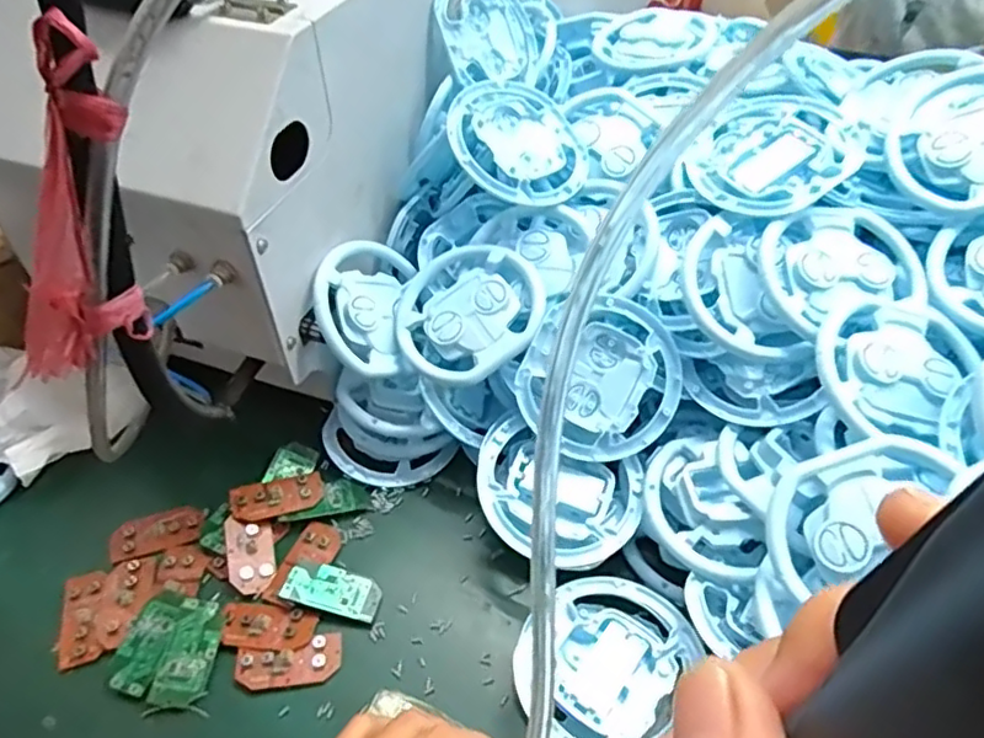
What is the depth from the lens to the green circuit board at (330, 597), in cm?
44.8
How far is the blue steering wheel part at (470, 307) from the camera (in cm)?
48.1
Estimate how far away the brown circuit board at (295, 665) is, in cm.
41.8
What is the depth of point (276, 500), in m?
0.483
